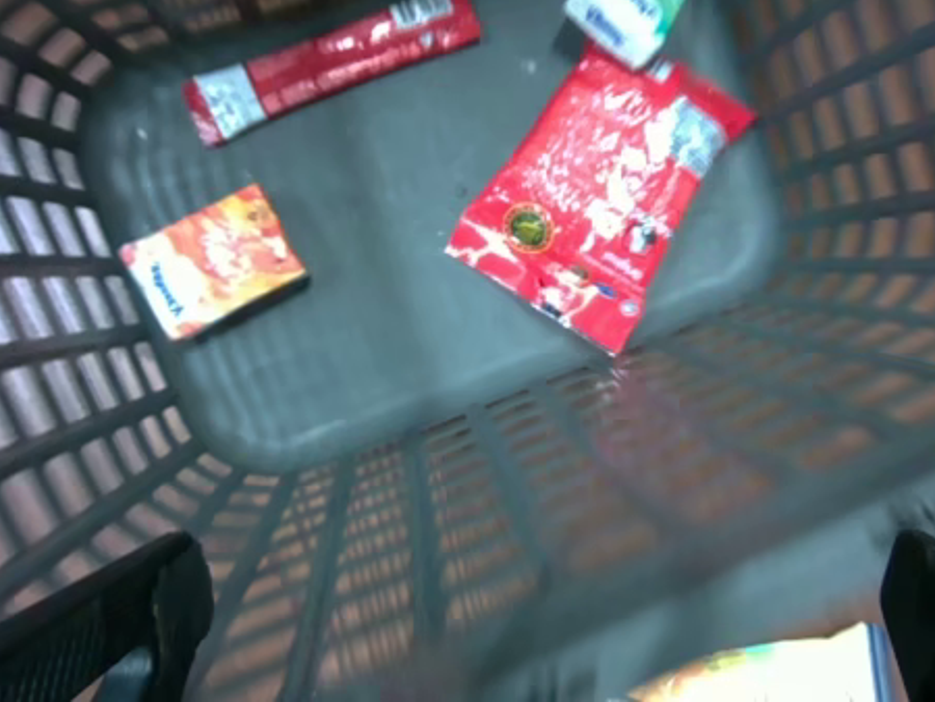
> open gripper how much for the orange carton? Use mm.
51 mm.
> open gripper how much for the red packet at <572, 221>? Use mm.
96 mm.
> Give the 3D distance separating the orange carton at <217, 258> and the red packet at <572, 221>. Use mm.
182 mm.
> Sanity check: how long is the red packet at <572, 221> really? Use mm.
155 mm.
> What is the maximum extent of the orange carton? Use mm.
73 mm.
> Work out how far the red packet at <572, 221> is from the camera's viewpoint. Use mm.
369 mm.
